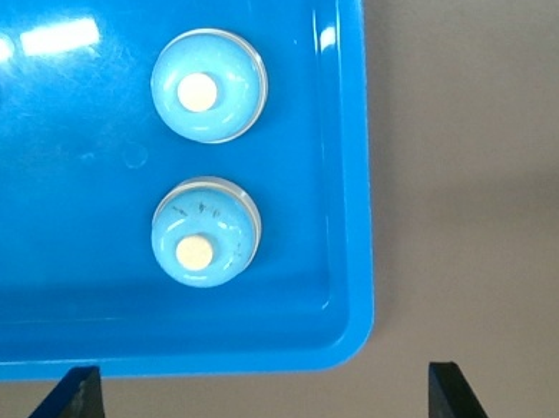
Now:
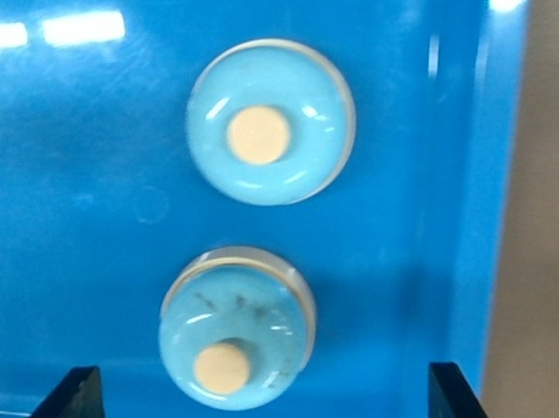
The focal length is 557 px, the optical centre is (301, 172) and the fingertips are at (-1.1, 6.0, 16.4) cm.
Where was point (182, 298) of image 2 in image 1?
[164, 212]
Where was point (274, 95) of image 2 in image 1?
[205, 65]
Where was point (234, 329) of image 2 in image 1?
[199, 226]
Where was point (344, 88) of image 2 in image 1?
[255, 56]
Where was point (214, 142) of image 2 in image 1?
[171, 102]
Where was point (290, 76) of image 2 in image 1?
[215, 52]
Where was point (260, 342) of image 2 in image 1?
[218, 234]
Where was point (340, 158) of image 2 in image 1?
[258, 102]
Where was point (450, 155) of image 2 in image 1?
[331, 92]
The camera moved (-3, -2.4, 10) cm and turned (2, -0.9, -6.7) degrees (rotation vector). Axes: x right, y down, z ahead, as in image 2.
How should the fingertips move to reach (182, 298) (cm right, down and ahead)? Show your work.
Same point in image 1: (164, 212)
Lens distortion: small
With the camera's turn undone = (164, 212) rotated by (-2, 0.9, 6.7) degrees = (168, 216)
Parallax in y = 216 − 298 = -82 px
Pixels from centre = 216 − 172 = 44 px
Depth = (focal length × move down − pixels from centre × move ahead) ÷ parallax = (557 × (-2.4) − 44 × 10) ÷ (-82) = (-1336.8 − 440) ÷ (-82) = -1776.8 ÷ (-82) = 21.7 cm
Right of the camera = (x − centre x) × depth ÷ focal length = (182 − 301) × 21.7 ÷ 557 = -4.6 cm
Down from the camera = (y − centre y) × depth ÷ focal length = (298 − 172) × 21.7 ÷ 557 = 4.9 cm
From the fingertips = (right, down, depth) − fingertips = (-4.6, 4.9, 21.7) − (-1.1, 6.0, 16.4) = (-3.5, -1.1, 5.3) cm
Between the fingers? no
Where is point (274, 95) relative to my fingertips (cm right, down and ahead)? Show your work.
Same point in image 1: (205, 65)
Lens distortion: small
With the camera's turn undone = (205, 65) rotated by (-2, 0.9, 6.7) degrees = (226, 75)
Parallax in x = 226 − 274 = -48 px
Pixels from centre = 226 − 301 = -75 px
Depth = (focal length × move right − pixels from centre × move ahead) ÷ parallax = (557 × (-3) − (-75) × 10) ÷ (-48) = (-1671 − (-750)) ÷ (-48) = -921 ÷ (-48) = 19.2 cm
Right of the camera = (x − centre x) × depth ÷ focal length = (274 − 301) × 19.2 ÷ 557 = -0.9 cm
Down from the camera = (y − centre y) × depth ÷ focal length = (95 − 172) × 19.2 ÷ 557 = -2.7 cm
From the fingertips = (right, down, depth) − fingertips = (-0.9, -2.7, 19.2) − (-1.1, 6.0, 16.4) = (0.2, -8.7, 2.8) cm
Between the fingers? no
